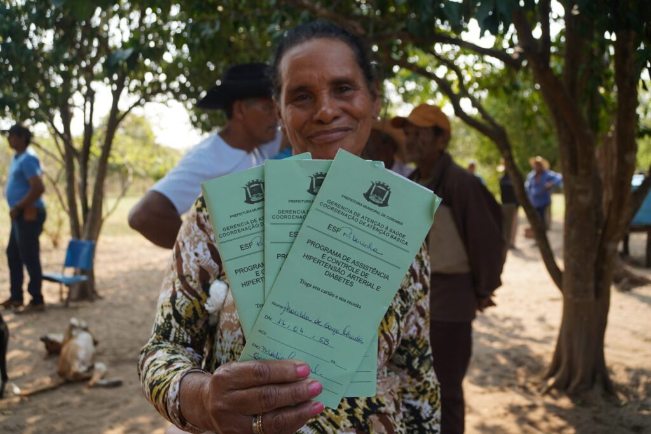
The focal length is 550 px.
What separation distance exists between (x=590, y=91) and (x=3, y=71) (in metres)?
6.43

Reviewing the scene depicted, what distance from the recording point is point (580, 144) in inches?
153

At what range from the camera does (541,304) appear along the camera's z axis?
26.5ft

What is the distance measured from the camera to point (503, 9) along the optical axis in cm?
195

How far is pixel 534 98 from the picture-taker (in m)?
6.70

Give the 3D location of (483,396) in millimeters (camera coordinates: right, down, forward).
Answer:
(1370, 1560, 4730)

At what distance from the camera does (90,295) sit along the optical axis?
8.32m

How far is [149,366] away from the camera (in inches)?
43.2

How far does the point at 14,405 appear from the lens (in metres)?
4.55

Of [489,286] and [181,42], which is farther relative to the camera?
[181,42]

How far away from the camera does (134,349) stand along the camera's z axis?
19.8 ft

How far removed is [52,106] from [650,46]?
24.7 feet

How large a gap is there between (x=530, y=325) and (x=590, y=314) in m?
2.69

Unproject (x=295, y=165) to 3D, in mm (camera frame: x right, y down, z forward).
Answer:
(-51, -89, 938)

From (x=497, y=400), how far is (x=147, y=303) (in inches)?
221

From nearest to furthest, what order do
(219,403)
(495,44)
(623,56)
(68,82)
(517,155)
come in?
(219,403)
(623,56)
(495,44)
(68,82)
(517,155)

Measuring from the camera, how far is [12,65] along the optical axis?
6664mm

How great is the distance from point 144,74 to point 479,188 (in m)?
5.55

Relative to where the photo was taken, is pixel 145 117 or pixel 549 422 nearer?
pixel 549 422

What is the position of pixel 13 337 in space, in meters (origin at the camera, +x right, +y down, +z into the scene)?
(-3.63, 1.40, 6.34)

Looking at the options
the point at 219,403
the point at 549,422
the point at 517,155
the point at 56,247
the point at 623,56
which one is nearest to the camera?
the point at 219,403

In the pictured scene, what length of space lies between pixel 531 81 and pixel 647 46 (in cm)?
508

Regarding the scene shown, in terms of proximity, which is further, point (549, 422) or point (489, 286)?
point (549, 422)
